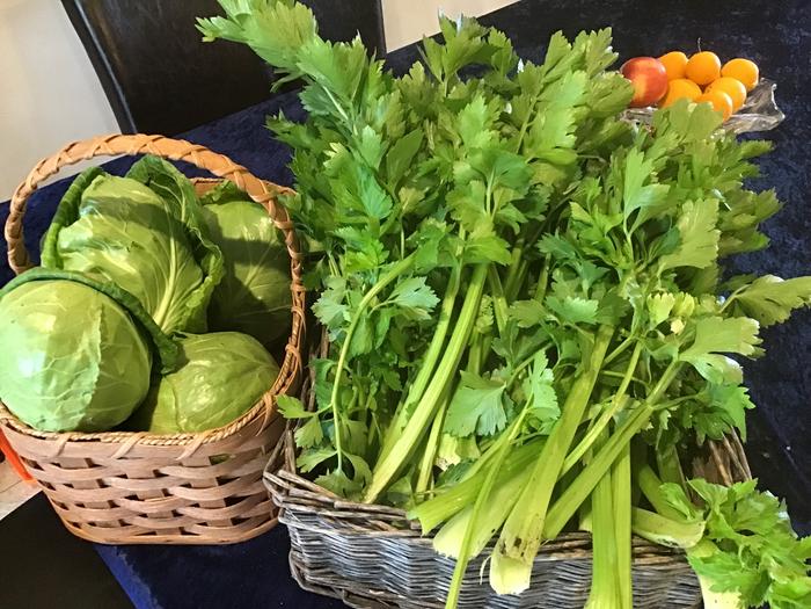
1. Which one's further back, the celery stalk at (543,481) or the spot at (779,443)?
spot at (779,443)
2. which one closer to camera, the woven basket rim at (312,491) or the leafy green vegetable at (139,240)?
woven basket rim
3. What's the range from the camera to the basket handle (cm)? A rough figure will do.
113
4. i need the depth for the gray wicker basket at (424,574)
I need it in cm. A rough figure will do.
106
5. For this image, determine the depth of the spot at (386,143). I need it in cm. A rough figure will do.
109
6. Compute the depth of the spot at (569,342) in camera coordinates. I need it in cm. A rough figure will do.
107
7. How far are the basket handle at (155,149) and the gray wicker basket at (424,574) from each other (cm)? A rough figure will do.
47
